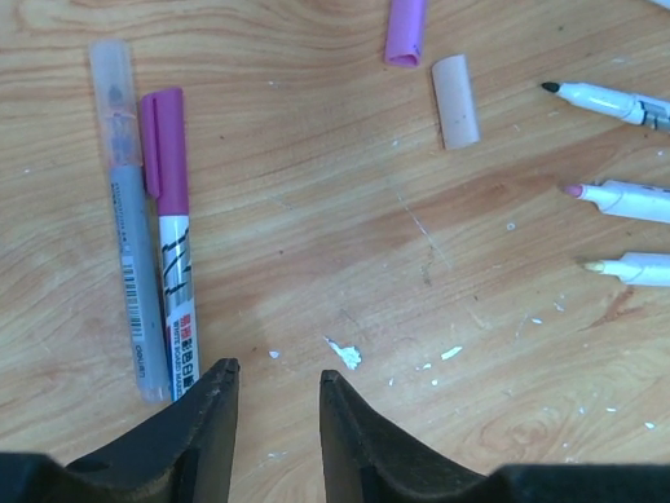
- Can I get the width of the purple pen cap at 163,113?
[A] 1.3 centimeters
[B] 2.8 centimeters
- [A] 1.3 centimeters
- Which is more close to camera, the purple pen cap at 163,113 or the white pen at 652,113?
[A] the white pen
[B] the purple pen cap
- [B] the purple pen cap
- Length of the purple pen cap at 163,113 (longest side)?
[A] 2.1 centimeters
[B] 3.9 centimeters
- [B] 3.9 centimeters
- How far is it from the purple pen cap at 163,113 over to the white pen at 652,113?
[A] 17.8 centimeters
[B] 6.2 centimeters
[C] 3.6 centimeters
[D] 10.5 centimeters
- [A] 17.8 centimeters
